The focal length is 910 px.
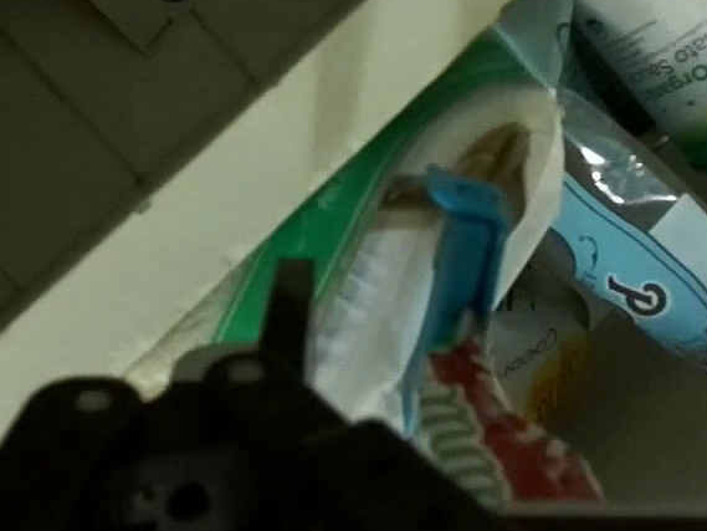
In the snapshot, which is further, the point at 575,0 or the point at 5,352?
the point at 575,0

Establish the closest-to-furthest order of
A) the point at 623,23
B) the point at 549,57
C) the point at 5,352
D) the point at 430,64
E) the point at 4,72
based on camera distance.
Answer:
the point at 5,352 < the point at 430,64 < the point at 549,57 < the point at 623,23 < the point at 4,72

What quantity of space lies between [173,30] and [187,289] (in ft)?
1.082

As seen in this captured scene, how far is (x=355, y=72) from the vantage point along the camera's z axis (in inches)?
7.36

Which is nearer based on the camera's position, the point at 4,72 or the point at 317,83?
the point at 317,83

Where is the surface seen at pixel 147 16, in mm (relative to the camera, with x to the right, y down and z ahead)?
(-107, -129, 462)

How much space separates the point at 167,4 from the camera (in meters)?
0.467

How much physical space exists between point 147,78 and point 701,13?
0.283 metres

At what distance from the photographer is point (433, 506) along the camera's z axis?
3.52 inches

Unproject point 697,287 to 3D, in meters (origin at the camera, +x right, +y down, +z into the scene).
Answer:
(0.112, 0.007, 0.299)

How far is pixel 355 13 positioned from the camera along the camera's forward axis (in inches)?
7.33

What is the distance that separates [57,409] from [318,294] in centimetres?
8.4

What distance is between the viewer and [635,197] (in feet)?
0.952

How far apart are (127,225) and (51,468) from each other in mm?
81

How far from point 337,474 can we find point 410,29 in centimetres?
12.1

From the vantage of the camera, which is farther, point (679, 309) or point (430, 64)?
point (679, 309)

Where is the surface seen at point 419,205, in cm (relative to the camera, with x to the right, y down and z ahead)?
(1.3, -1.2, 18.6)

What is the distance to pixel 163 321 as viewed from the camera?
0.584 ft

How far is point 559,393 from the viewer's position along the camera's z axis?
0.423 meters

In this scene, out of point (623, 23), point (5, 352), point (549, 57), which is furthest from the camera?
point (623, 23)

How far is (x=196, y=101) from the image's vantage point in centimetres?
48.3

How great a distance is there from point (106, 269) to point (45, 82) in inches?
12.46

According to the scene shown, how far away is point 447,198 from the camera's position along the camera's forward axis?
0.178m
